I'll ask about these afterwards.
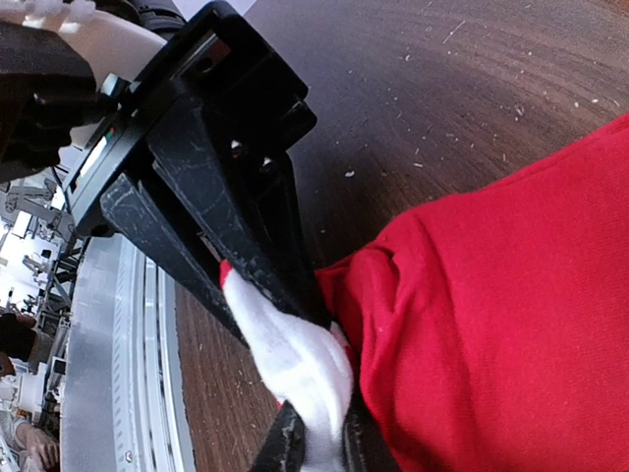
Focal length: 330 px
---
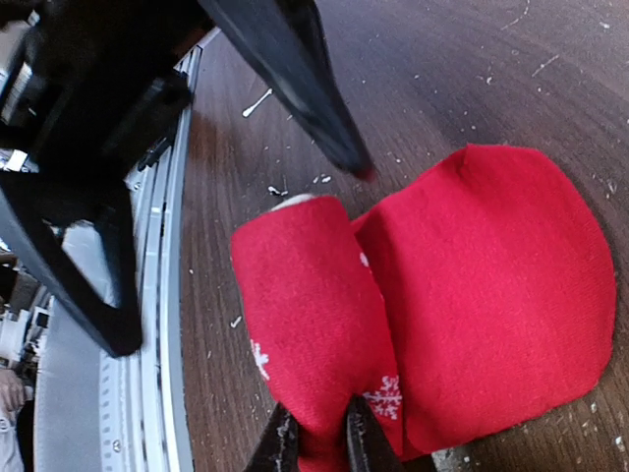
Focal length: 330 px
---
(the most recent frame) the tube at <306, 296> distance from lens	3.3 in
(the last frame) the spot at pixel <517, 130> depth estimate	4.2 in
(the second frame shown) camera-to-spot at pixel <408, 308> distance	3.7 in
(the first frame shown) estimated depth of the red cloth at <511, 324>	2.8 in
